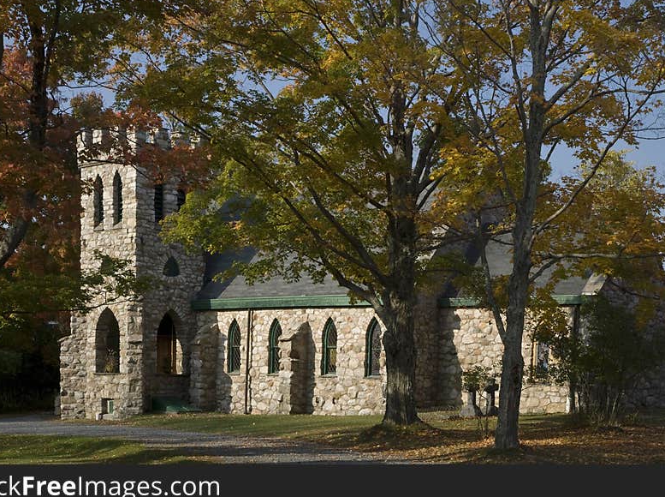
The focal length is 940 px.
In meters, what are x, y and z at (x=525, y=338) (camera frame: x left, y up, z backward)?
(-5.41, -2.51, -26.45)

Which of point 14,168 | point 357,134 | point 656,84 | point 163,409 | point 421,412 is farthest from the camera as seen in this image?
point 163,409

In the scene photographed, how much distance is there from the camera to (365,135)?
745 inches

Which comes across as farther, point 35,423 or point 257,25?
point 35,423

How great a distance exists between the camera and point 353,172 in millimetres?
19792

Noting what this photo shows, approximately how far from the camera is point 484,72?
1760cm

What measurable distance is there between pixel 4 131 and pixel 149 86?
3.86 m

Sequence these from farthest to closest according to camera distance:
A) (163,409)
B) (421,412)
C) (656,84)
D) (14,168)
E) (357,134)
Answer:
(163,409)
(421,412)
(357,134)
(656,84)
(14,168)

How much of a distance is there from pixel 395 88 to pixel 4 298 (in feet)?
32.3

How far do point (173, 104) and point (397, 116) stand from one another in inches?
218

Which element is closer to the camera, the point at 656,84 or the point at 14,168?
the point at 14,168

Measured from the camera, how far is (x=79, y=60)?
15.4 meters

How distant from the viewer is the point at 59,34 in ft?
48.4

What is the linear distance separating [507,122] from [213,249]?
25.3ft

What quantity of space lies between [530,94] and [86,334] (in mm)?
21781

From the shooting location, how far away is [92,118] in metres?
15.3

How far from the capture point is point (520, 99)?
15889 millimetres

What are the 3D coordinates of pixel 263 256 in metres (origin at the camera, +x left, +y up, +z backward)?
(2.41, -0.28, -32.70)

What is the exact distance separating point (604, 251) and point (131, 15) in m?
10.0

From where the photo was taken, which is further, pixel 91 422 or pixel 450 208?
pixel 91 422

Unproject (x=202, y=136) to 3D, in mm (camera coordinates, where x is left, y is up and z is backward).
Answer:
(2580, 2215, -18606)

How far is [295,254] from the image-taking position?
105 feet

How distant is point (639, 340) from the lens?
2045cm
